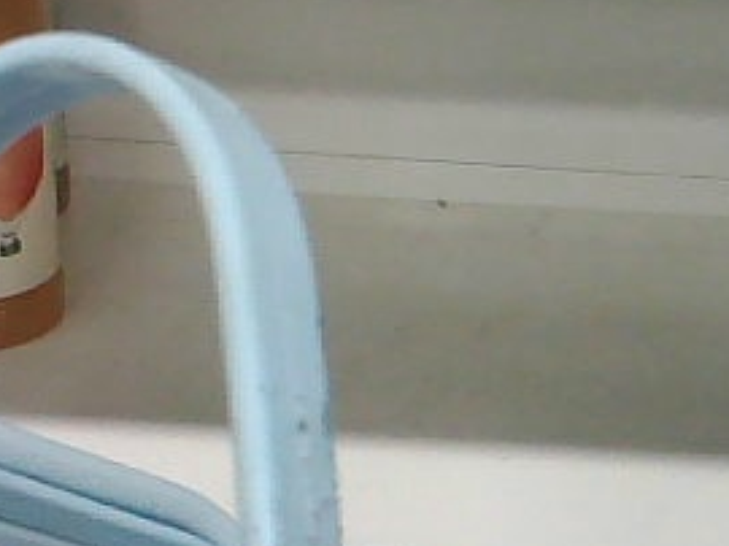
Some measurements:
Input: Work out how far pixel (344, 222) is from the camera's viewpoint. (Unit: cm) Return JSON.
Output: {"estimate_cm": 62.4}
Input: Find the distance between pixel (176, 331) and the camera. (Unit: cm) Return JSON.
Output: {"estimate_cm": 53.0}
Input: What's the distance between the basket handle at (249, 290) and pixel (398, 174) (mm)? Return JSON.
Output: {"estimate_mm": 546}
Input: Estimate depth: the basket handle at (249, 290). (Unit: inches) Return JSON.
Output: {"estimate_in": 4.1}
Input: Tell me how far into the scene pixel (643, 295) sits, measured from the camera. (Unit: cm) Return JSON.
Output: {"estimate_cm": 59.1}
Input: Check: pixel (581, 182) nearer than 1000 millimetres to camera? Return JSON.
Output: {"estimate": true}
